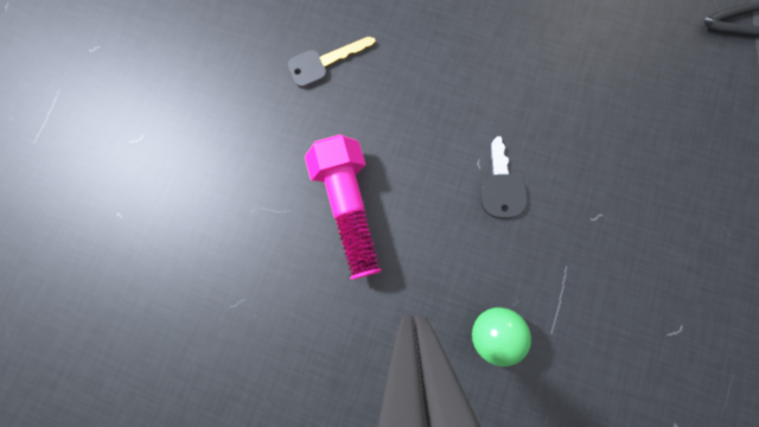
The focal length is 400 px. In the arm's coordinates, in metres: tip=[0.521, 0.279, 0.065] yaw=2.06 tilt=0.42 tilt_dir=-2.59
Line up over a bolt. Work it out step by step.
Bolt: pixel (345, 198)
Going straight down, the gripper lands at: (408, 311)
Error right in the picture ≈ -0.030 m
Error up in the picture ≈ 0.054 m
Picture right, in the arm's axes = (cos(yaw), sin(yaw)) = (cos(2.06), sin(2.06)) = (-0.470, 0.883)
Picture up, in the arm's axes = (-sin(yaw), cos(yaw)) = (-0.883, -0.470)
Move = error right × picture right + error up × picture up = -0.030 × (-0.470, 0.883) + 0.054 × (-0.883, -0.470) = (-0.034, -0.052) m
Target = tip + move = (0.521, 0.279) + (-0.034, -0.052) = (0.487, 0.227) m
Length of the move = √((-0.034)² + (-0.052)²) = 0.062 m
Lined up before moving (within 0.02 m)? 0.062 ≥ 0.02, so no
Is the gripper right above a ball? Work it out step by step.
Ball: pixel (501, 337)
Going straight down, the gripper lands at: (408, 311)
Error right in the picture ≈ 0.040 m
Error up in the picture ≈ -0.009 m
Picture right, in the arm's axes = (cos(yaw), sin(yaw)) = (cos(2.06), sin(2.06)) = (-0.470, 0.883)
Picture up, in the arm's axes = (-sin(yaw), cos(yaw)) = (-0.883, -0.470)
Move = error right × picture right + error up × picture up = 0.040 × (-0.470, 0.883) + (-0.009) × (-0.883, -0.470) = (-0.011, 0.040) m
Target = tip + move = (0.521, 0.279) + (-0.011, 0.040) = (0.510, 0.319) m
Length of the move = √((-0.011)² + 0.040²) = 0.041 m
Lined up (within 0.02 m)? 0.041 ≥ 0.02, so no
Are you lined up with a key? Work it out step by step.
Key: pixel (502, 187)
Going straight down, the gripper lands at: (408, 311)
Error right in the picture ≈ 0.049 m
Error up in the picture ≈ 0.064 m
Picture right, in the arm's axes = (cos(yaw), sin(yaw)) = (cos(2.06), sin(2.06)) = (-0.470, 0.883)
Picture up, in the arm's axes = (-sin(yaw), cos(yaw)) = (-0.883, -0.470)
Move = error right × picture right + error up × picture up = 0.049 × (-0.470, 0.883) + 0.064 × (-0.883, -0.470) = (-0.080, 0.013) m
Target = tip + move = (0.521, 0.279) + (-0.080, 0.013) = (0.441, 0.292) m
Length of the move = √((-0.080)² + 0.013²) = 0.081 m
Lined up (within 0.02 m)? 0.081 ≥ 0.02, so no
